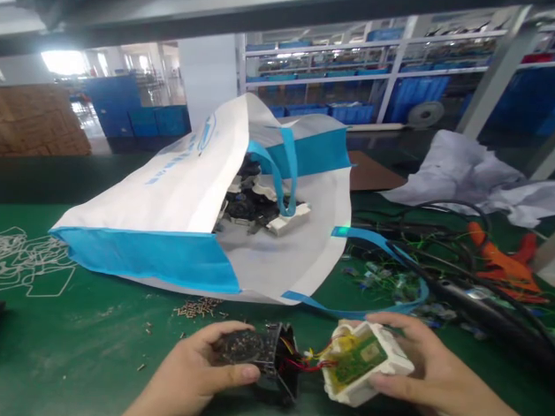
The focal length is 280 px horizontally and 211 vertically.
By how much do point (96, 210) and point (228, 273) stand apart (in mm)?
259

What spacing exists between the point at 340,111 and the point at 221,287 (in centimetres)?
539.4

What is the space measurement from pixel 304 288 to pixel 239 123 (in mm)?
316

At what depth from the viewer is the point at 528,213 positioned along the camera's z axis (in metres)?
0.657

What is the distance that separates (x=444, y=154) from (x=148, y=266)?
0.667 metres

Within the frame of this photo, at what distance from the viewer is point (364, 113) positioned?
529.1 centimetres

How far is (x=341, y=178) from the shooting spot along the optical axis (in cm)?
53.7

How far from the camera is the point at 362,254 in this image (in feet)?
1.627

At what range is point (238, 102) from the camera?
34.8 centimetres

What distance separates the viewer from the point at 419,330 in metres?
0.276

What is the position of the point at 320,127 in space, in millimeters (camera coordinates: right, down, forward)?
(65, -181, 513)

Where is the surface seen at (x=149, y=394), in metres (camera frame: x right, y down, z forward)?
(-0.101, 0.199, 0.197)

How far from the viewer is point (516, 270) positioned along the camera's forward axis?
484 millimetres

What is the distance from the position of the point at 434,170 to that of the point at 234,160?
50.5 centimetres

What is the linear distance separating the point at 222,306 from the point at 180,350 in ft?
0.510

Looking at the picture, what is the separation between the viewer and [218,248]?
260mm

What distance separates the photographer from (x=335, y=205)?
0.542 metres

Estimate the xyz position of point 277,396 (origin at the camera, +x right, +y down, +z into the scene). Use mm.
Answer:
(-1, 236, 258)
